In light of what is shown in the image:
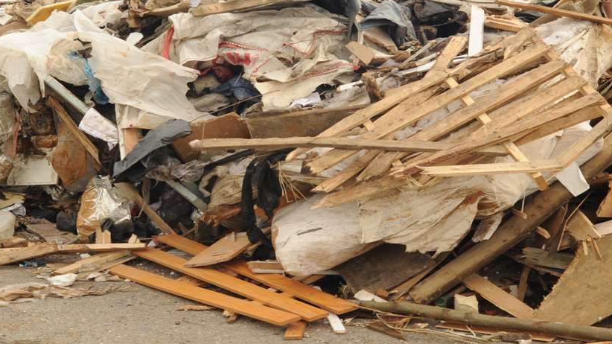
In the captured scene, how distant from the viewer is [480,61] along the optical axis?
234 inches

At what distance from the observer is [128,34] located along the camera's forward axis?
7975 mm

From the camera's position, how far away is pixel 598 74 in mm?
6185

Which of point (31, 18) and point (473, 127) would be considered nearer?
point (473, 127)

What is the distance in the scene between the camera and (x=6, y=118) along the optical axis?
744 cm

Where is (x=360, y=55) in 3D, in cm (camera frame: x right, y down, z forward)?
(37, -79, 667)

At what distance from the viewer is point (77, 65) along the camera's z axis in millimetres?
7247

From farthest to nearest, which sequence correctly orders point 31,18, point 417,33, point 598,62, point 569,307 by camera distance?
point 31,18, point 417,33, point 598,62, point 569,307

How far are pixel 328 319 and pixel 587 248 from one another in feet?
4.64

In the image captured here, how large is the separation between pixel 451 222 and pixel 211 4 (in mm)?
2899

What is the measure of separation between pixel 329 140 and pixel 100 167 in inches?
98.3

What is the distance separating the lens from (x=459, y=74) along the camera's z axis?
5862mm

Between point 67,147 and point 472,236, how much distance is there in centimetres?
319

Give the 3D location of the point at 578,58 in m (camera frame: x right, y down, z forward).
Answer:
(1.70, -0.71, 6.12)

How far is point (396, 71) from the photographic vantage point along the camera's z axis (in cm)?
630

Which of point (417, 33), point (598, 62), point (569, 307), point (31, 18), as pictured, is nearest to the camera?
point (569, 307)

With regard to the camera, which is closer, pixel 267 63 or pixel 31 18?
pixel 267 63

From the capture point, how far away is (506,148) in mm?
5055

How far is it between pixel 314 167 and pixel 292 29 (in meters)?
2.11

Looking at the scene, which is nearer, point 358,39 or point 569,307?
point 569,307

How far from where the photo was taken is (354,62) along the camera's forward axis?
22.0ft

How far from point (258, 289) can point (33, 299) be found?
1.31m

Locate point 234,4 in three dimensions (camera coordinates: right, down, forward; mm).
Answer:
(-511, -1214, 7182)
